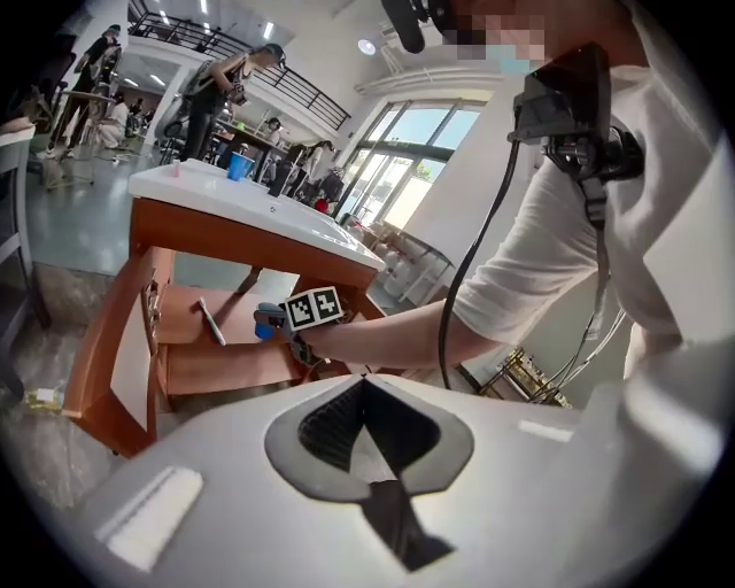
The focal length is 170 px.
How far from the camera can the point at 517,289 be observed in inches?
7.72

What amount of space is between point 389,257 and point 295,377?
1.902 m

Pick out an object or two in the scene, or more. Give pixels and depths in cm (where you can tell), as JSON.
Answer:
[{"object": "blue cup", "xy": [265, 326]}, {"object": "sink counter", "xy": [230, 201], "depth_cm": 21.3}]

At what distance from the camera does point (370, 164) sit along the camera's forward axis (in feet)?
12.720

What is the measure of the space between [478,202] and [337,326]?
2.722 m

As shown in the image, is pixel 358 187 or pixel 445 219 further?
pixel 358 187

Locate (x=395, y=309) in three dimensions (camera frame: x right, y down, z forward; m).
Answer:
(0.331, 0.176, 1.769)

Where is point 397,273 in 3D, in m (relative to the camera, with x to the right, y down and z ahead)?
(0.431, -0.233, 2.144)

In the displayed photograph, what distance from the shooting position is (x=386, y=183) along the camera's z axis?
3512 mm

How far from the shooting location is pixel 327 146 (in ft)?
8.611

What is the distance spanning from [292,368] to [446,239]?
2447 millimetres

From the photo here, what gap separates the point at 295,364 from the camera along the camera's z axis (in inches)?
29.93

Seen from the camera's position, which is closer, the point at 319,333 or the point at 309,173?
the point at 319,333

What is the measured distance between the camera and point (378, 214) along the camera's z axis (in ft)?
11.450

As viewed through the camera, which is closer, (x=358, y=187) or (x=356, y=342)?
(x=356, y=342)

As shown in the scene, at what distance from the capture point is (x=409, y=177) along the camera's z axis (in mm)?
3132

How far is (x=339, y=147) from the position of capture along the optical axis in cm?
431.0

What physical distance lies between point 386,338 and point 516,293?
8.17 inches
